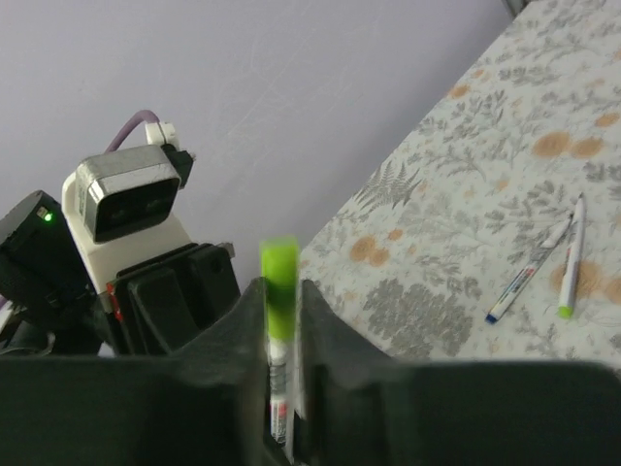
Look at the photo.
What is the current distance between the fingertips and the light green pen cap at pixel (280,320)?
Answer: 1.4 cm
